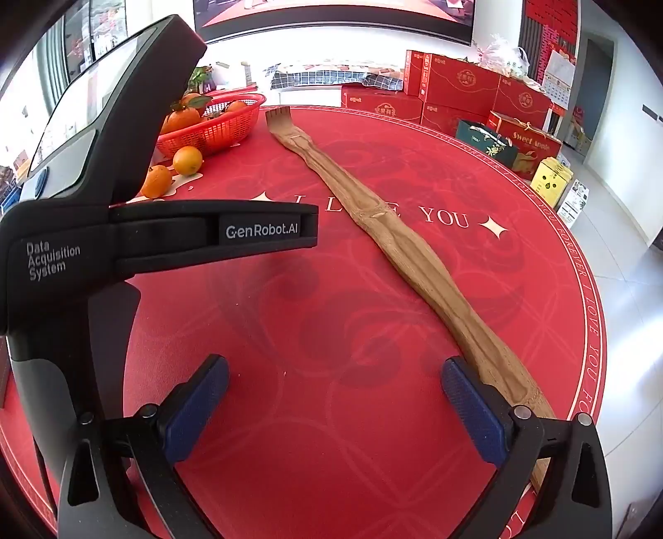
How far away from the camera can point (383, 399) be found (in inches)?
4.16

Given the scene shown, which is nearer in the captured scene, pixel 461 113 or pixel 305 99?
pixel 461 113

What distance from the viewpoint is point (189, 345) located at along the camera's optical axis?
12.0 cm

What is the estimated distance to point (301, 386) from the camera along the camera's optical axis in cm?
11.0

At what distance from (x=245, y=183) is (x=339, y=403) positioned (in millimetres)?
200

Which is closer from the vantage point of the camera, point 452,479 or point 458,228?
point 452,479

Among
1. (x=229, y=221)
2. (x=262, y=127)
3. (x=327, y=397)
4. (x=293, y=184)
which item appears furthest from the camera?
(x=262, y=127)

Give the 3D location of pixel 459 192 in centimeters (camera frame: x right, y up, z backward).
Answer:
(11.6, 8.5, -20.8)

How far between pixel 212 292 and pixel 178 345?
38 millimetres

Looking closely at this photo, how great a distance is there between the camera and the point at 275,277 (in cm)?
14.7

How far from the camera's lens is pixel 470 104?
0.953 meters

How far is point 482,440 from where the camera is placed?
65 millimetres

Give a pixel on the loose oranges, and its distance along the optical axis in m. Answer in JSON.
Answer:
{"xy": [156, 180], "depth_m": 0.193}

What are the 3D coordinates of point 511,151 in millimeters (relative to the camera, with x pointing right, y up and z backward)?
(800, 596, -839)

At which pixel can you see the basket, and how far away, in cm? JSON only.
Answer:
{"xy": [216, 129], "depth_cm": 22.5}

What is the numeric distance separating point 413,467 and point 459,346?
6.4 cm

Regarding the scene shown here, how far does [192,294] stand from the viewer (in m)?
0.140

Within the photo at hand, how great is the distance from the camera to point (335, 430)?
0.097 metres

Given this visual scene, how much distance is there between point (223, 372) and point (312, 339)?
0.046 m
